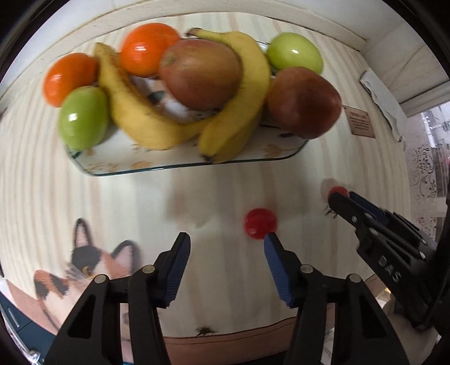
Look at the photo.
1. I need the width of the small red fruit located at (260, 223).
about 0.029 metres
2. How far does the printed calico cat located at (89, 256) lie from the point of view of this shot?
about 0.137 metres
